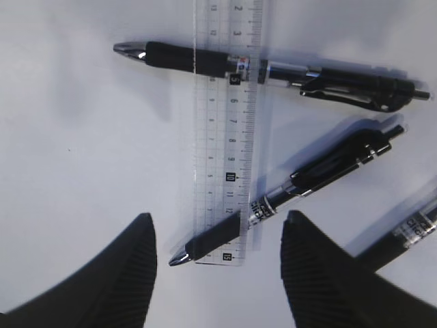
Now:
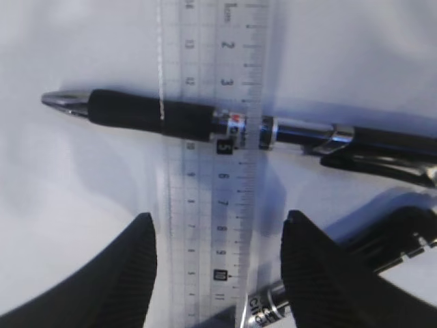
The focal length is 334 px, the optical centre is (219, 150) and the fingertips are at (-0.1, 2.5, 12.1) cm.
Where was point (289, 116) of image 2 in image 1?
[278, 61]
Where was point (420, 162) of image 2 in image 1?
[368, 94]
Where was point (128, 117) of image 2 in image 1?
[172, 59]
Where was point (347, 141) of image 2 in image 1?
[316, 76]
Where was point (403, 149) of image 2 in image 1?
[355, 83]
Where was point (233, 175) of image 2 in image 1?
[241, 100]
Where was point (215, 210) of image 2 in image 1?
[228, 126]
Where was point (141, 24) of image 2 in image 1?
out of view
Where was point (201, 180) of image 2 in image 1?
[218, 104]
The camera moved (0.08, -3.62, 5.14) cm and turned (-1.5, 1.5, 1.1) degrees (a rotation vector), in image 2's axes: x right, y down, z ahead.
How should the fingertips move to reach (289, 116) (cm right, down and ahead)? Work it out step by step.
Same point in image 1: (278, 61)
Lens distortion: small
Corrected for the turn = (278, 61) rotated by (1.5, -1.5, -1.1) degrees = (268, 51)
Shift in y = 51 - 116 = -65 px
Pixels from centre = 51 - 150 = -99 px
Depth = (focal length * move down - pixels from centre * move ahead) / shift = (334 * (-3.62) - (-99) * 5.14) / (-65) = (-1209.08 - (-508.86)) / (-65) = -700.22 / (-65) = 10.8 cm
Right of the camera = (x - centre x) * depth / focal length = (289 - 219) * 10.8 / 334 = 2.3 cm
Down from the camera = (y - centre y) * depth / focal length = (116 - 150) * 10.8 / 334 = -1.1 cm
Offset = (right, down, depth) - fingertips = (2.3, -1.1, 10.8) - (-0.1, 2.5, 12.1) = (2.4, -3.6, -1.3) cm
Between the fingers? no
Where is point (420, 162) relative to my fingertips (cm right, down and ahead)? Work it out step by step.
Same point in image 1: (368, 94)
Lens distortion: small
Corrected for the turn = (368, 94) rotated by (1.5, -1.5, -1.1) degrees = (357, 83)
Shift in y = 83 - 162 = -79 px
Pixels from centre = 83 - 150 = -67 px
Depth = (focal length * move down - pixels from centre * move ahead) / shift = (334 * (-3.62) - (-67) * 5.14) / (-79) = (-1209.08 - (-344.38)) / (-79) = -864.7 / (-79) = 10.9 cm
Right of the camera = (x - centre x) * depth / focal length = (420 - 219) * 10.9 / 334 = 6.6 cm
Down from the camera = (y - centre y) * depth / focal length = (162 - 150) * 10.9 / 334 = 0.4 cm
Offset = (right, down, depth) - fingertips = (6.6, 0.4, 10.9) - (-0.1, 2.5, 12.1) = (6.7, -2.1, -1.2) cm
Between the fingers? no
